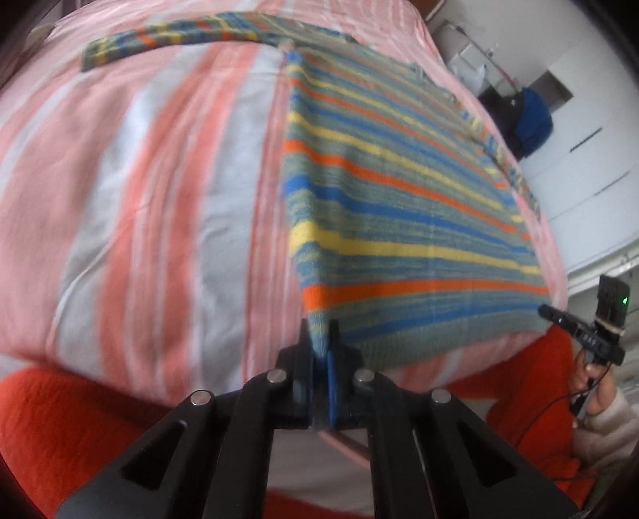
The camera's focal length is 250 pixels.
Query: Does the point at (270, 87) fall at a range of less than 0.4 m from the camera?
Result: yes
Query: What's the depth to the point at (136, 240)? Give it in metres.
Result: 0.099 m
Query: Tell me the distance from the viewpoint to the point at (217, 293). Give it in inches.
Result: 4.5 in
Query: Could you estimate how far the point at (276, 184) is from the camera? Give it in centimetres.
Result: 13.7 cm
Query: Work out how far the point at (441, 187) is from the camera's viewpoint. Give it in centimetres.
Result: 20.3 cm
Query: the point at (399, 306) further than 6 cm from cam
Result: yes
